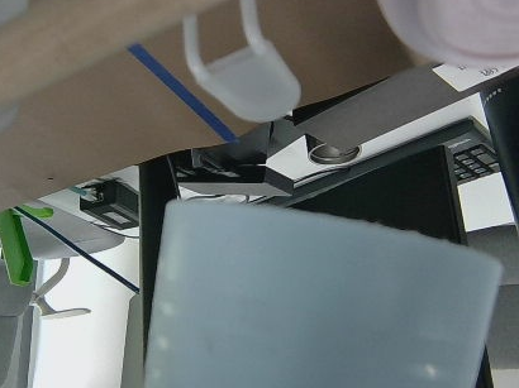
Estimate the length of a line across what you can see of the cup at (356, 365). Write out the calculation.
Actual size ≈ 6.6 cm
Edge pixels: (150, 341), (476, 379)
Size in the image = √((476 - 150)² + (379 - 341)²) = 328 px
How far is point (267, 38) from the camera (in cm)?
37.0
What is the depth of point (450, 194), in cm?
42.8
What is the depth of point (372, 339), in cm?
10.4
